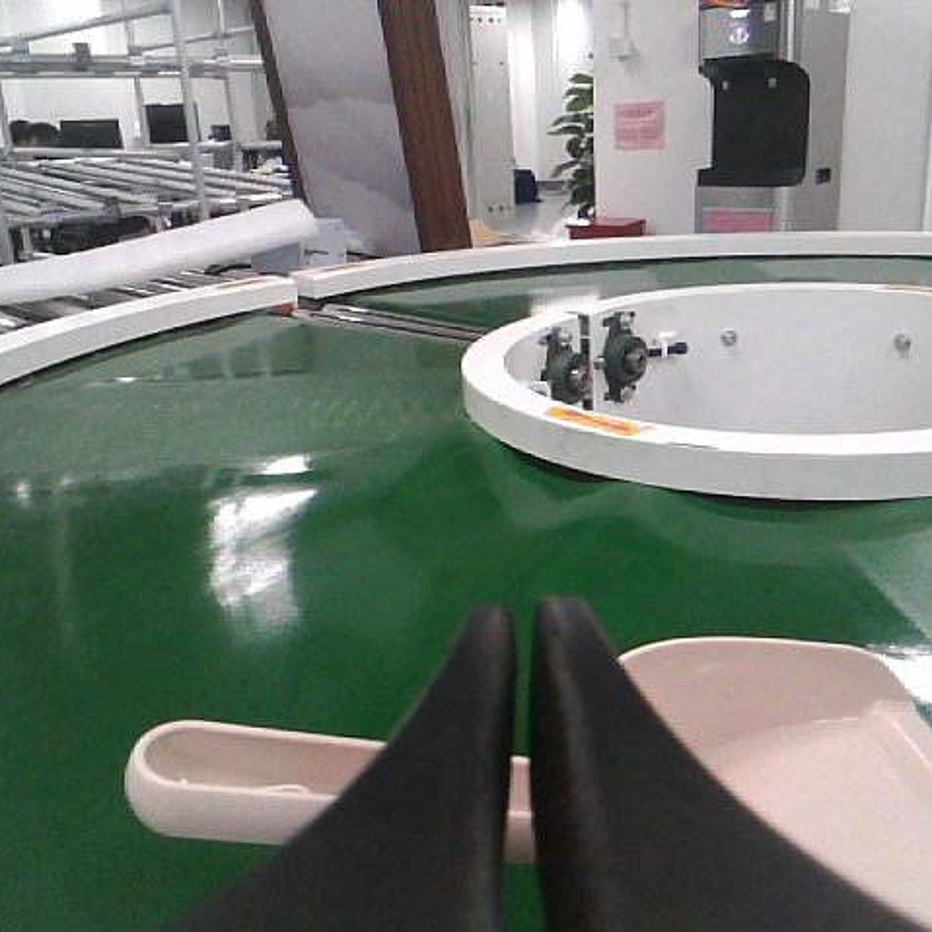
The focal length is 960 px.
<question>The dustpan at [839, 767]: how far in front of the fingers, along the direction the hand points?</question>
<answer>Around 19.3 cm</answer>
<question>sideways offset the dustpan at [839, 767] vs gripper</question>
<answer>Right: 12.7 cm</answer>
